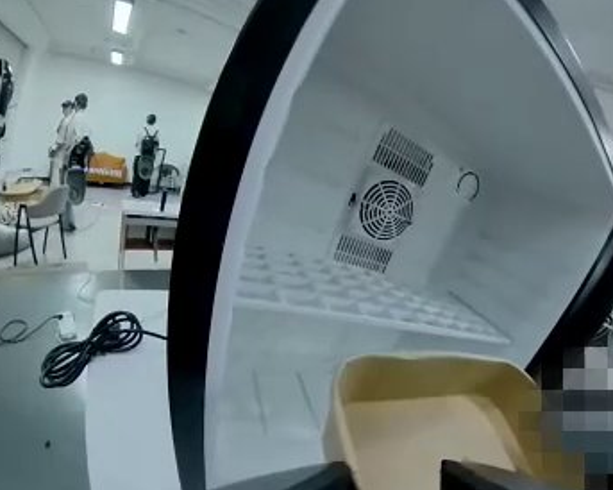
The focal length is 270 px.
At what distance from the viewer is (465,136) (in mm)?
333

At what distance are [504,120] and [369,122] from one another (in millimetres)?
155

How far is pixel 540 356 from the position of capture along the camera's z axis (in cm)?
24.8

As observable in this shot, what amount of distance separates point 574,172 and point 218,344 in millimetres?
380

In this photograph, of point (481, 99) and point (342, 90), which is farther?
point (342, 90)

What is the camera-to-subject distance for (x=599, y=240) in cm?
21.2

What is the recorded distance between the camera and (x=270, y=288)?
0.218m

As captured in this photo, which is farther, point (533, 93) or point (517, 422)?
point (533, 93)

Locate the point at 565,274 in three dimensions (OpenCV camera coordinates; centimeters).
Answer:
(32.0, 1.4, 24.2)

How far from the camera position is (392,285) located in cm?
35.4

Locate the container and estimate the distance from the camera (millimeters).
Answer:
(435, 449), 100 millimeters

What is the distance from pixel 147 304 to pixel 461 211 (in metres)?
0.590

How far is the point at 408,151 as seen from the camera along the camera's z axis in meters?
0.350

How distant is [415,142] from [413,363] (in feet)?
1.045

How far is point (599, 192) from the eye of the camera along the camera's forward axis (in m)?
0.207

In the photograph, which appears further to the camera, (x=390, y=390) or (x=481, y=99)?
(x=481, y=99)

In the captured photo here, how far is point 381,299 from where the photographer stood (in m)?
0.270

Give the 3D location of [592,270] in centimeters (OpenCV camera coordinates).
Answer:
(35.0, 0.4, 22.0)
